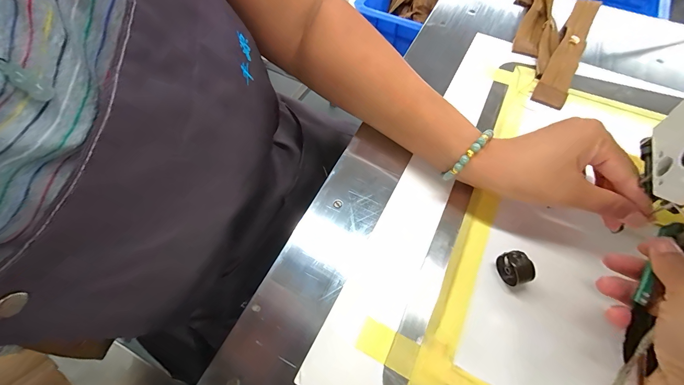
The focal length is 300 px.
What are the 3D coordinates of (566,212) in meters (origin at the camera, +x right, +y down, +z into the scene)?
(0.204, 0.018, 0.272)

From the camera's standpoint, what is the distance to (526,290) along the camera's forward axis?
0.241 meters

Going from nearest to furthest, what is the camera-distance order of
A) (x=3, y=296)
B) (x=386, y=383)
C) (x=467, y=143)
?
(x=3, y=296) → (x=386, y=383) → (x=467, y=143)

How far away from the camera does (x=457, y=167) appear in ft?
0.817

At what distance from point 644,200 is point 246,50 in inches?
12.52

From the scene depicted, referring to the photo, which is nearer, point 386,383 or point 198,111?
point 198,111

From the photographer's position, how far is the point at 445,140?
0.253m

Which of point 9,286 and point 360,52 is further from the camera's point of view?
point 360,52

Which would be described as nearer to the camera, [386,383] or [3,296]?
[3,296]

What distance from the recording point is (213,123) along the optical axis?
186 millimetres

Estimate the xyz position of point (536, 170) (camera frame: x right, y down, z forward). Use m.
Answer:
(0.149, -0.017, 0.228)

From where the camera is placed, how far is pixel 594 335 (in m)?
0.225

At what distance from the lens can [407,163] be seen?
30.1 cm

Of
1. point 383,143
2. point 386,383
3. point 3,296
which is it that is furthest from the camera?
point 383,143

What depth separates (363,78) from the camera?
273mm

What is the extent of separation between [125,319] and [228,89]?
154mm

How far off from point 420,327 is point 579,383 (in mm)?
114

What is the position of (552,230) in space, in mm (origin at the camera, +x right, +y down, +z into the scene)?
(188, 34, 268)

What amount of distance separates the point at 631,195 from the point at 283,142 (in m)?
0.328

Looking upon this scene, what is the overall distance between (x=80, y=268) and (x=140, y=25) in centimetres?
12.2

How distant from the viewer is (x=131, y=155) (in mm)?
139

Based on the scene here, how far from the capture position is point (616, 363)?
21.7 cm

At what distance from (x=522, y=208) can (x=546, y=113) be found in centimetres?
13.5
